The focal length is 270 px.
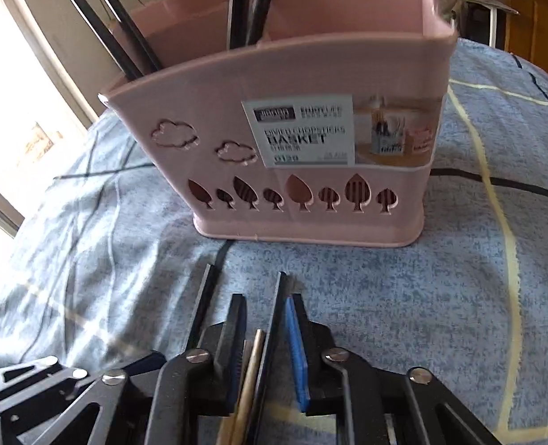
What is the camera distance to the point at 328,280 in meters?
0.136

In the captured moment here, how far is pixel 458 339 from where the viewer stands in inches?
3.87

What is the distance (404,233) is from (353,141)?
0.065m

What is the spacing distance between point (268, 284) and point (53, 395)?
0.424ft

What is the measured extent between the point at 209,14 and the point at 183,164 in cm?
7.7

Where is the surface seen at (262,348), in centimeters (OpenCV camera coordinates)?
(-0.5, 6.1, 12.3)

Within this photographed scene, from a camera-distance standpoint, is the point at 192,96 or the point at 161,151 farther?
the point at 161,151

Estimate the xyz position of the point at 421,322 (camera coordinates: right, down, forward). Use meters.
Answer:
(0.070, 0.046, 0.110)

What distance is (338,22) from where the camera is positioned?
0.091m

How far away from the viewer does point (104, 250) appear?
0.627 ft

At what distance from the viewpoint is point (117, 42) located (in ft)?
0.325

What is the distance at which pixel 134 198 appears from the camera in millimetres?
220

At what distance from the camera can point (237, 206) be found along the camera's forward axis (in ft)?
0.493

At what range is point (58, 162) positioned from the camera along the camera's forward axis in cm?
231.8

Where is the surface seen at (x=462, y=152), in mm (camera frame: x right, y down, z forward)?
(137, -52, 160)

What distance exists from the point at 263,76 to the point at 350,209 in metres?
0.077

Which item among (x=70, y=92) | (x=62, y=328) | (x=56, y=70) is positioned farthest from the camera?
(x=70, y=92)

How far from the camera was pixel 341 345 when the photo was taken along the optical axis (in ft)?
0.379

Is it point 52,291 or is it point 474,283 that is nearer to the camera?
point 474,283

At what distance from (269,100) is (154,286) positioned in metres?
0.132

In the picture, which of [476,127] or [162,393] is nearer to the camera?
[162,393]

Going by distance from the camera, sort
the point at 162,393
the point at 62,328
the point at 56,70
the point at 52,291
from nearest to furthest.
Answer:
the point at 162,393, the point at 62,328, the point at 52,291, the point at 56,70

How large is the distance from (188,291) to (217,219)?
4.7 cm
